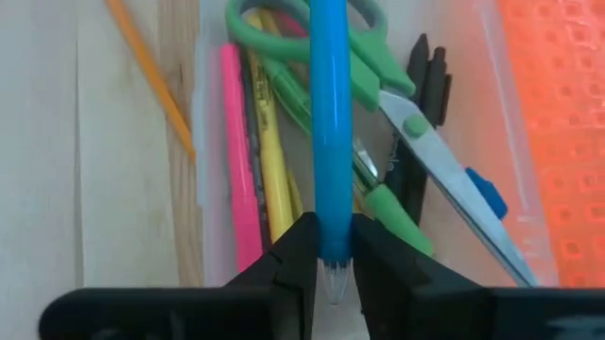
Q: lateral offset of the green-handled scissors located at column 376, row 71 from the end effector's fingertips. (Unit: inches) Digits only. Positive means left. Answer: -0.9
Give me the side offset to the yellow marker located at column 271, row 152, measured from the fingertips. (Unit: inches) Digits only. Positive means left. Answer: +1.0
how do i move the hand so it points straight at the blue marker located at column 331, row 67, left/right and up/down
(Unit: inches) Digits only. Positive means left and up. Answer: [+0.1, +2.1]
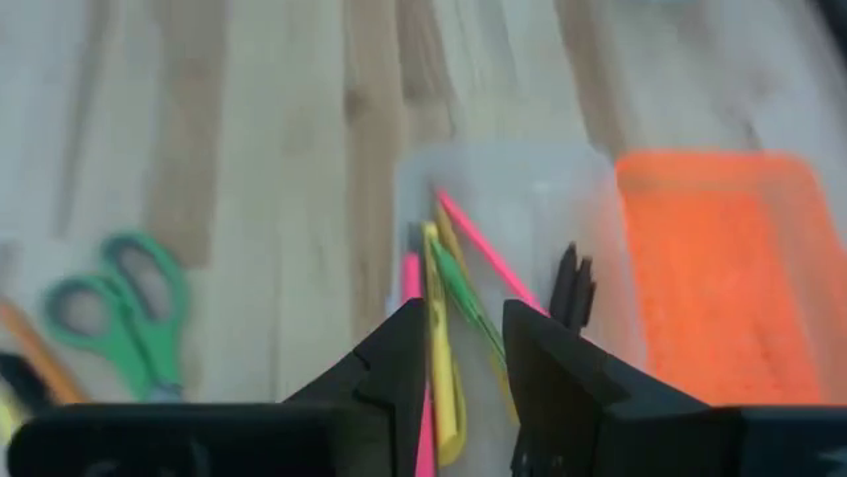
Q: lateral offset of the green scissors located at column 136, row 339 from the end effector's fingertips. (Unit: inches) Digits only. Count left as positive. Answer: +6.9
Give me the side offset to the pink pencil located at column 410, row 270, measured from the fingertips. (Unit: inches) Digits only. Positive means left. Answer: +0.7
